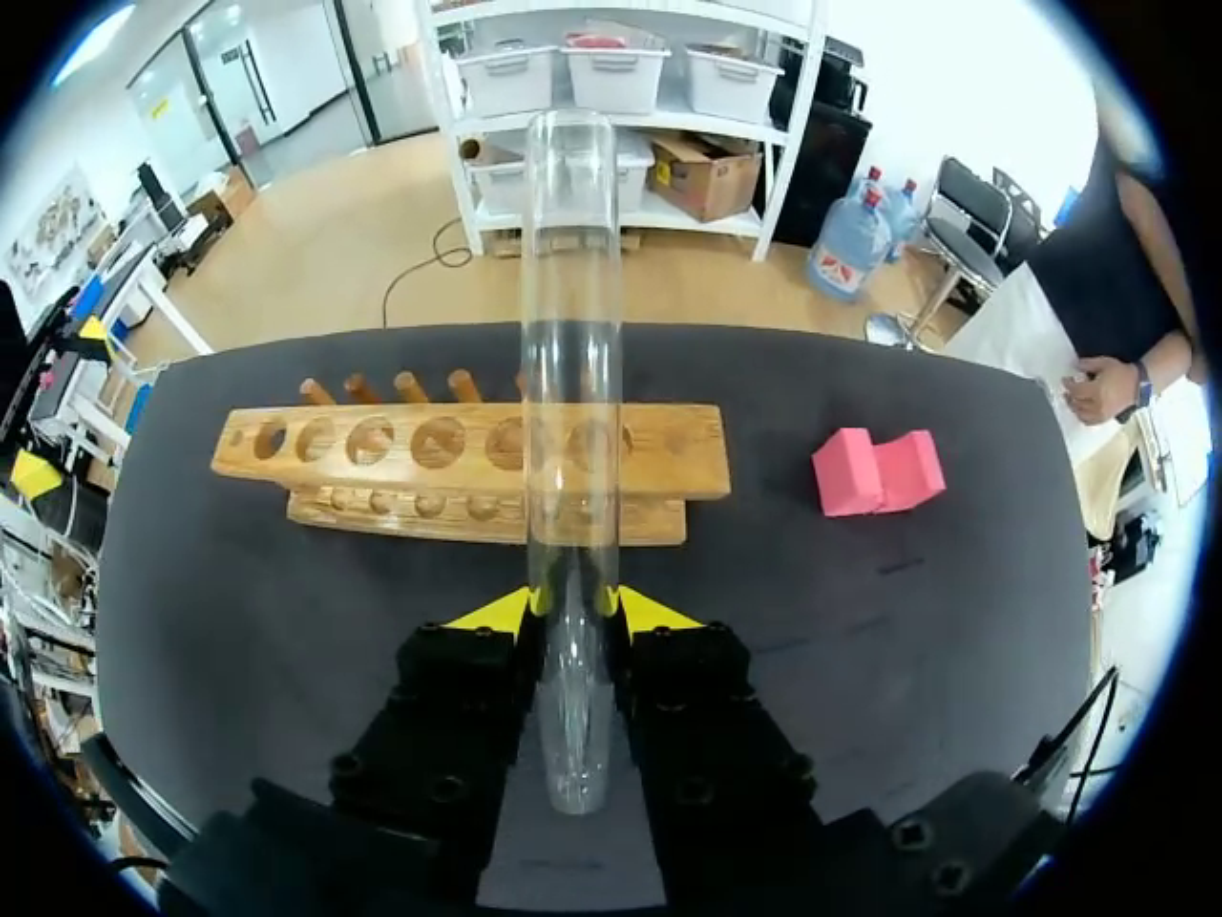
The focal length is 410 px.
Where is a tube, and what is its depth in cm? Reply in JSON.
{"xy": [569, 220], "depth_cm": 8.1}
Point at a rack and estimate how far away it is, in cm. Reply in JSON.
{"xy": [673, 115], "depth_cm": 90.6}
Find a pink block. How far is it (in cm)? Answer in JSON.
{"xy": [846, 467], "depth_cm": 19.0}
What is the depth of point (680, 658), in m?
0.072
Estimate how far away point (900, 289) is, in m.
1.405
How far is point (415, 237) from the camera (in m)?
1.565
